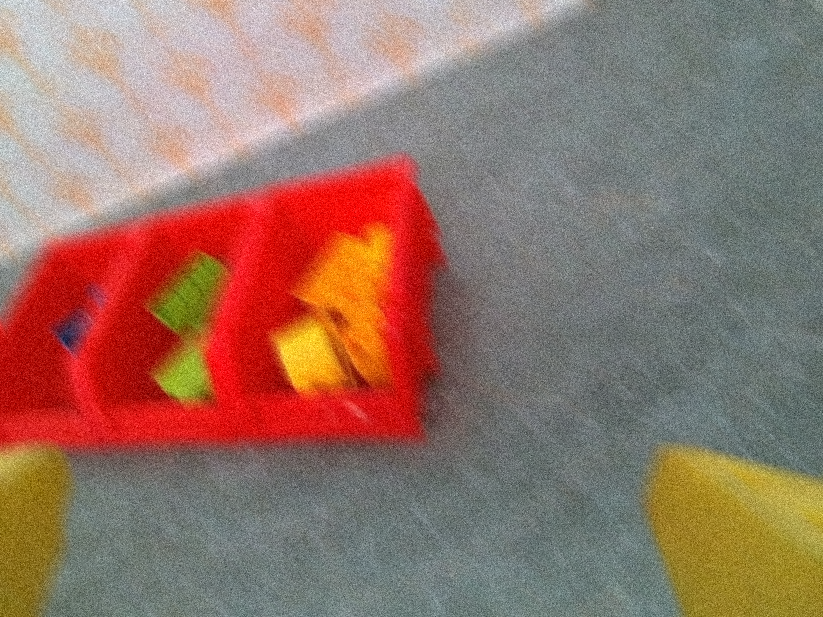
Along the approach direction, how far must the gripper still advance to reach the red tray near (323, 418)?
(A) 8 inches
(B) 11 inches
A
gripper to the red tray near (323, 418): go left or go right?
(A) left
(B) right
A
